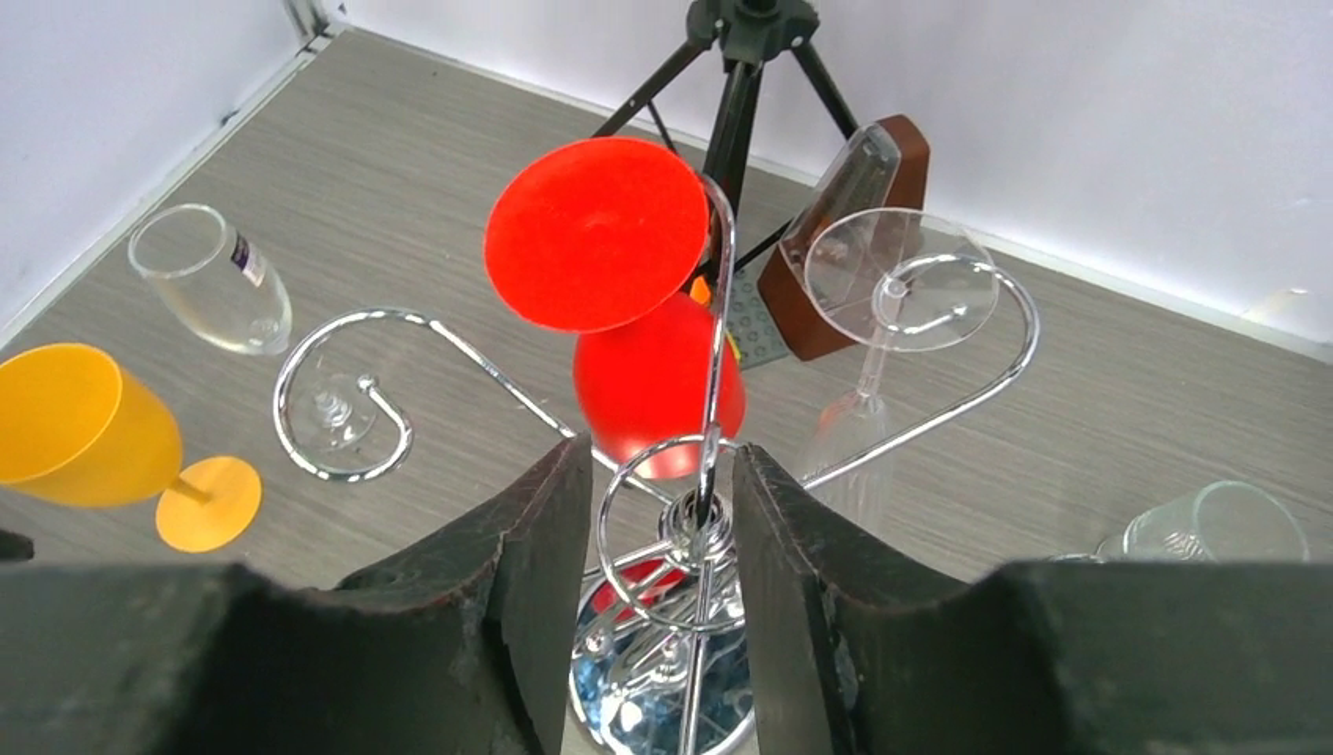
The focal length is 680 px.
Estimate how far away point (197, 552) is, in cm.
49.6
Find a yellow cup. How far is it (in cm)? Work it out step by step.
Location: (113, 444)
Edge pixels: (91, 346), (91, 507)
Size in pixels = 507 - 346 = 161 px
Physical size ≈ 9.2 cm
Depth = focal length × physical size / size in pixels = 680 × 9.2 / 161 = 38.9 cm
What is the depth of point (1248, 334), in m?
0.63
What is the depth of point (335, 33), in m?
0.79
